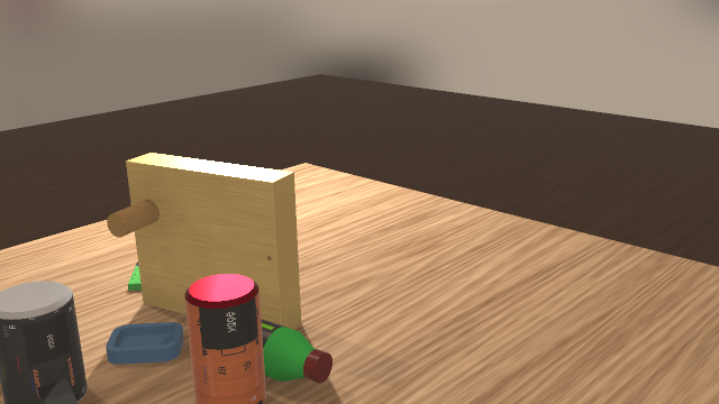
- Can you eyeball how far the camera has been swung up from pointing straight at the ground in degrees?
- 71°
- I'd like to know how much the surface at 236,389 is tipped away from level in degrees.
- 90°
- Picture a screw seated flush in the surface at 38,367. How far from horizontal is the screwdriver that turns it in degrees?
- 0°
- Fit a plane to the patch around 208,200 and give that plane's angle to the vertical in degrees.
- 0°
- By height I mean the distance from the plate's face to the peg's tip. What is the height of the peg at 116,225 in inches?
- 2 inches
